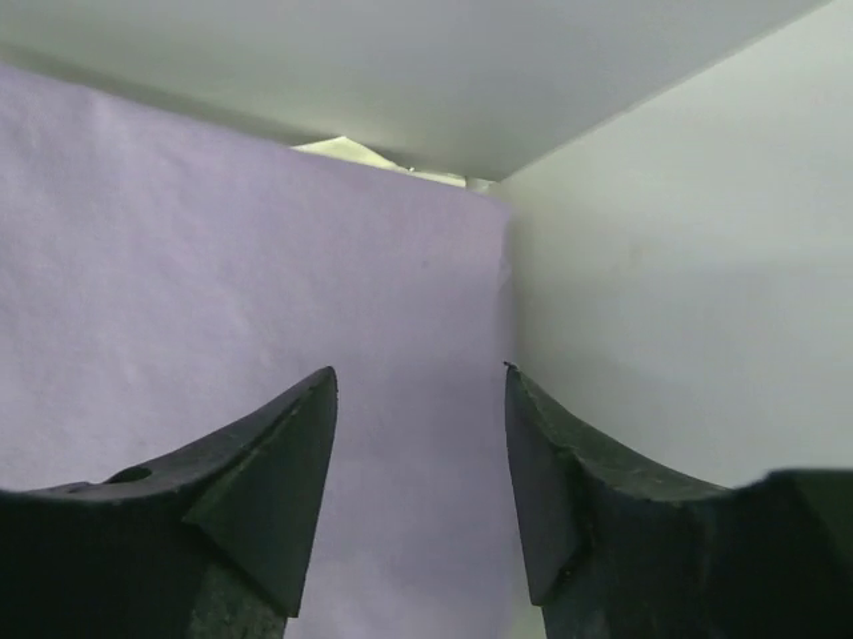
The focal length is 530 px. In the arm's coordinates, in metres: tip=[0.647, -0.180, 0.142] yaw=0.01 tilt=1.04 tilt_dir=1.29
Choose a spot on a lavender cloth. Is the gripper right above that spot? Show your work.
Lavender cloth: pixel (191, 265)
Going straight down, the gripper lands at: (342, 377)
Error right in the picture ≈ -0.061 m
Error up in the picture ≈ 0.042 m
Picture right, in the arm's axes = (cos(yaw), sin(yaw)) = (cos(0.01), sin(0.01)) = (1.000, 0.010)
Picture up, in the arm's axes = (-sin(yaw), cos(yaw)) = (-0.010, 1.000)
Move = error right * picture right + error up * picture up = -0.061 * (1.000, 0.010) + 0.042 * (-0.010, 1.000) = (-0.061, 0.041) m
New position = tip + move = (0.647, -0.180) + (-0.061, 0.041) = (0.586, -0.139) m
Distance to move = sqrt((-0.061)^2 + 0.041^2) = 0.073 m
Lined up (within 0.02 m)? 0.073 >= 0.02, so no
